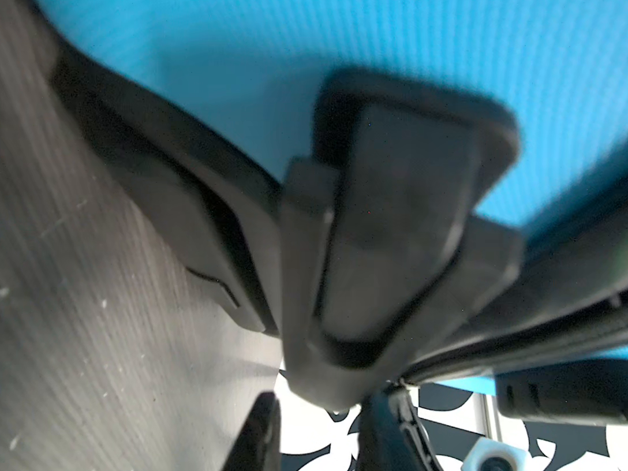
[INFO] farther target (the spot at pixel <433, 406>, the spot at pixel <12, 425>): the spot at pixel <433, 406>
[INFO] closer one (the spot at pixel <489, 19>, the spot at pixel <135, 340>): the spot at pixel <489, 19>
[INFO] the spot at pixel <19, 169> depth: 6.7 cm
